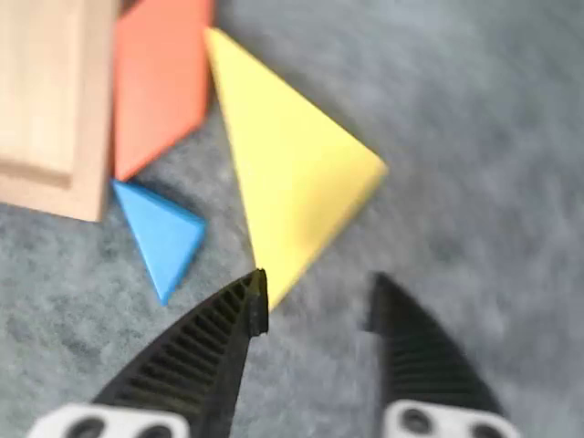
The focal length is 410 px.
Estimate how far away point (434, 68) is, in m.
0.142
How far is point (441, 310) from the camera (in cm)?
16.9
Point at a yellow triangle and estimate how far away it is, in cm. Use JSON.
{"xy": [292, 174], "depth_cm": 14.7}
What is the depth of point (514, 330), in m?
0.173
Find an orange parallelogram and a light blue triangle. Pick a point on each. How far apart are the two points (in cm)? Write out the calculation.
Orange parallelogram: pixel (160, 82), depth ≈ 13.1 cm
Light blue triangle: pixel (165, 233), depth ≈ 14.6 cm
Difference across the image ≈ 4.8 cm
Depth difference = 14.6 − 13.1 = 1.5 cm
Total distance = √(difference across the image² + depth difference²) = √(4.8² + 1.5²) = 5.0 cm
